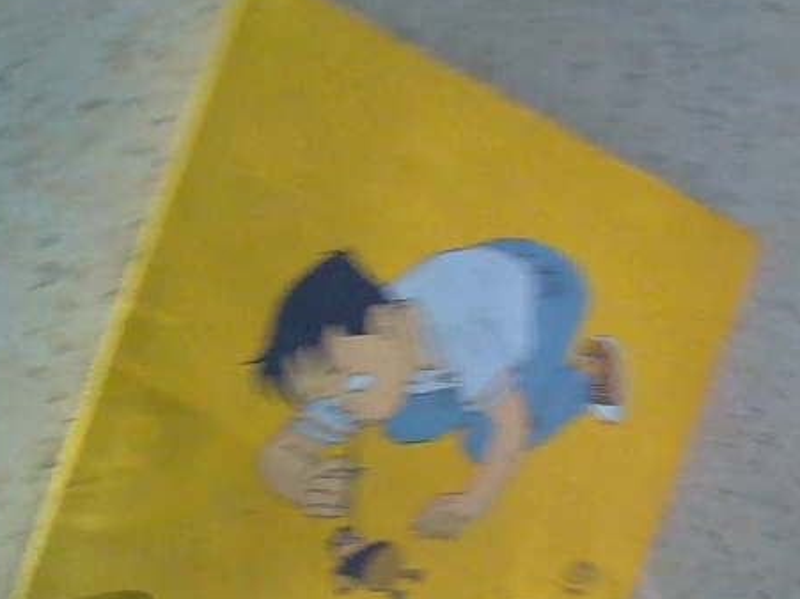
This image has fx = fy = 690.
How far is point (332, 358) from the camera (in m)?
0.156
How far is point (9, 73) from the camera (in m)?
0.135
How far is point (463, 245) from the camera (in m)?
0.164
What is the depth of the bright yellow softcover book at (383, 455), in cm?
17.3
